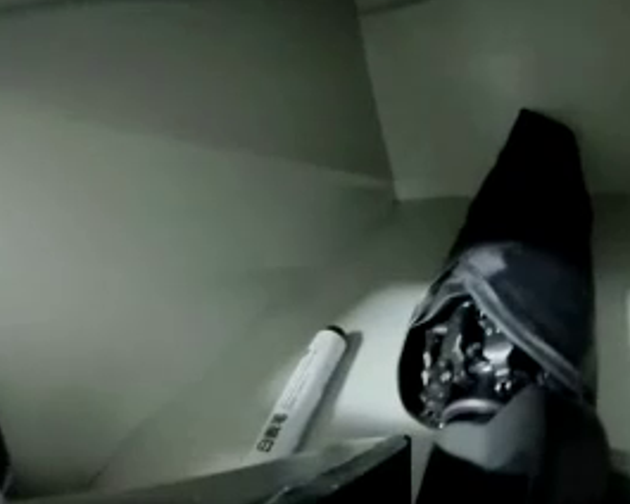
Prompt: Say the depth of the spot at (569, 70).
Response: about 22.3 cm

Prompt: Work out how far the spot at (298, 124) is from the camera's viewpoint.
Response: about 28.8 cm

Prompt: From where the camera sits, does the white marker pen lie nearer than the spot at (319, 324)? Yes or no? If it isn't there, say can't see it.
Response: yes

